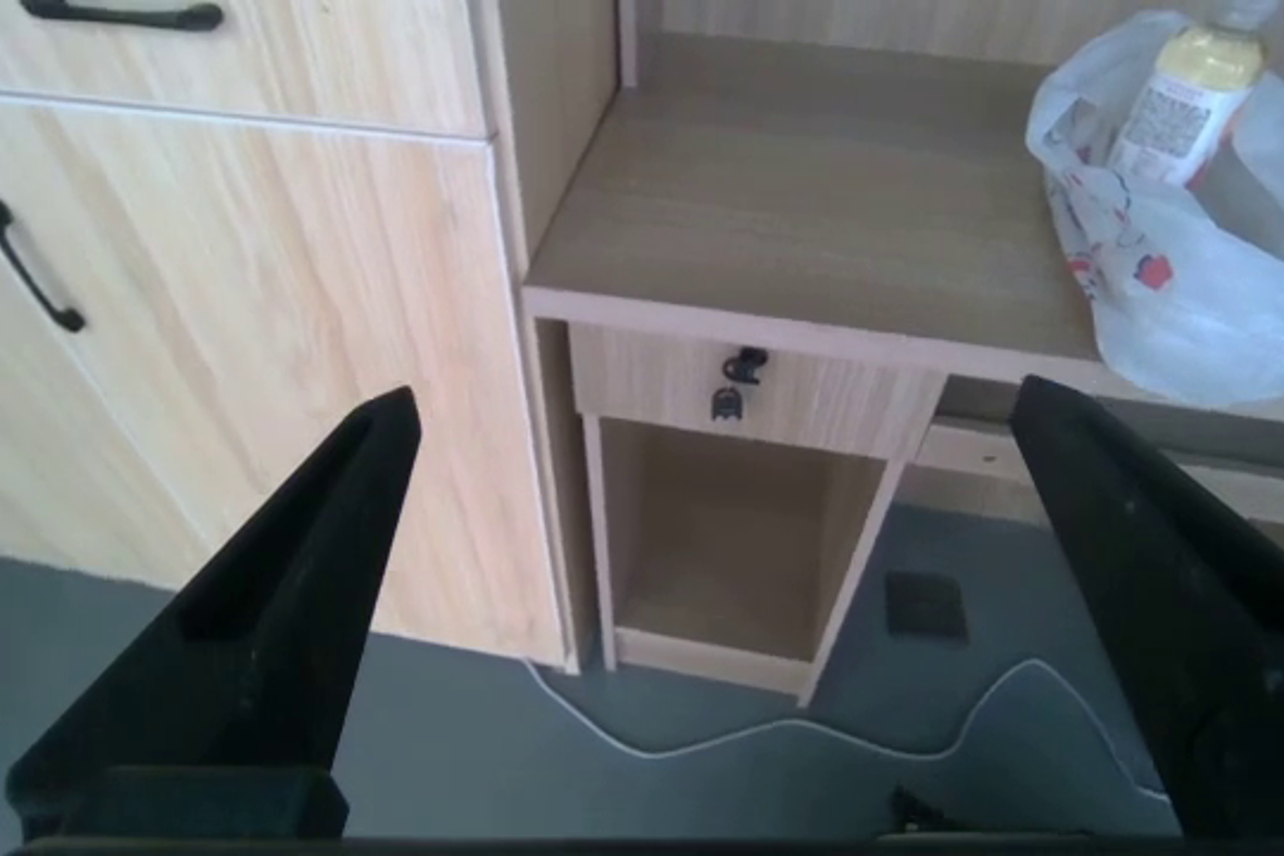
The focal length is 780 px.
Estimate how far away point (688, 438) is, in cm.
112.4
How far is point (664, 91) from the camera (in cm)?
71.9
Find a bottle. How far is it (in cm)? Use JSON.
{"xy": [1213, 60], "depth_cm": 50.0}
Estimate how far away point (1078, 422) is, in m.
0.11
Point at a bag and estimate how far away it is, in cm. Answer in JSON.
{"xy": [1240, 274], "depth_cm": 41.8}
